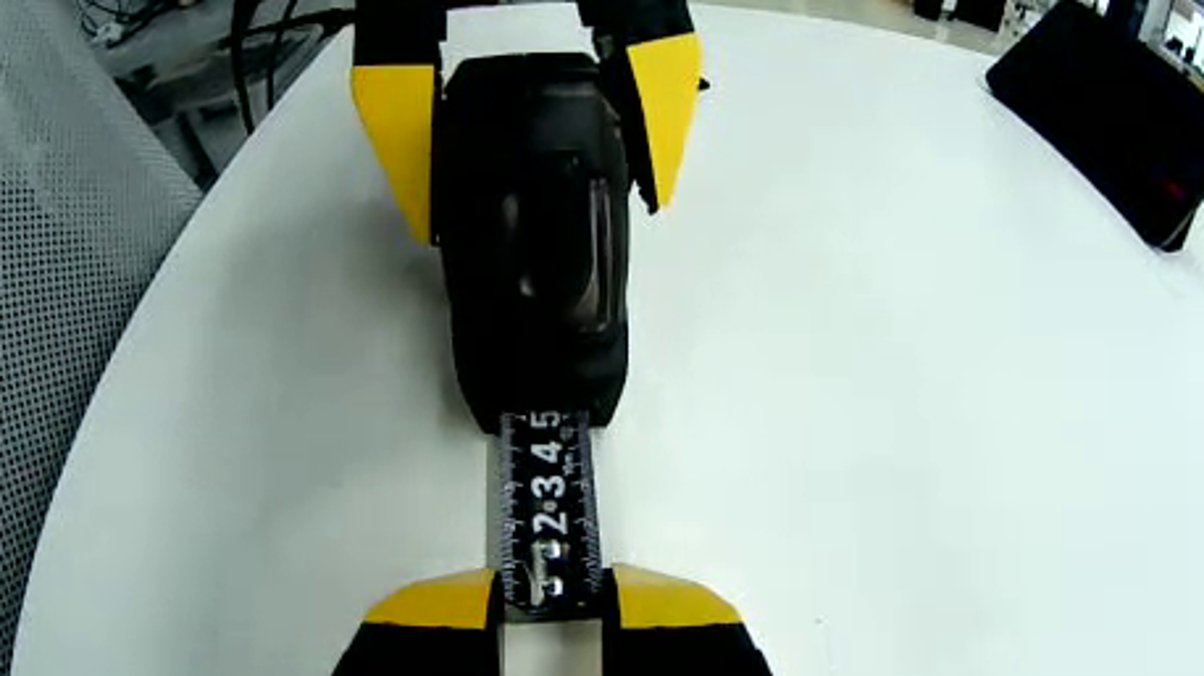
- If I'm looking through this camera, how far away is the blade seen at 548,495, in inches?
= 5.1
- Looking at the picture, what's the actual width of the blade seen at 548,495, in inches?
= 0.9
